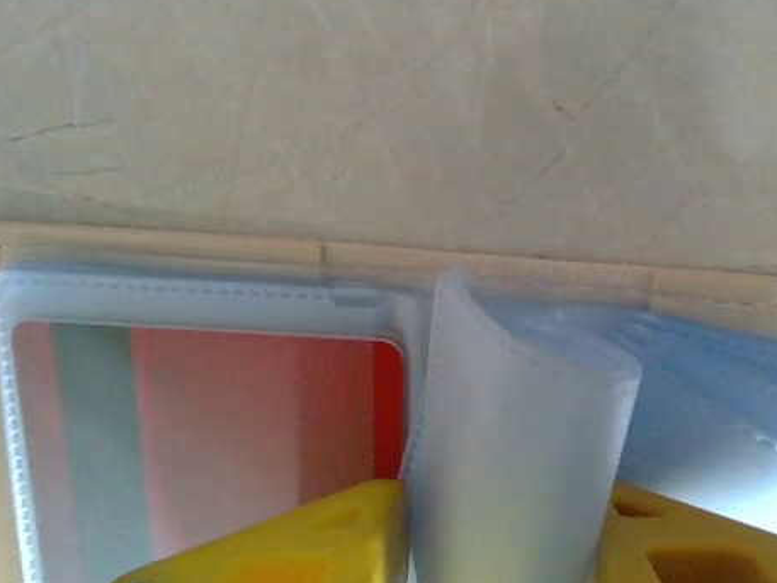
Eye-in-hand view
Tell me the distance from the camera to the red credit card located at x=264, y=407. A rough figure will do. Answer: The camera sees the red credit card located at x=264, y=407 at a depth of 9 cm.
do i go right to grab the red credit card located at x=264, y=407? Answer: Nope
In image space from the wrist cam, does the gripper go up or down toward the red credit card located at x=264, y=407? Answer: In my own camera frame, to point at the red credit card located at x=264, y=407 I have to go up.
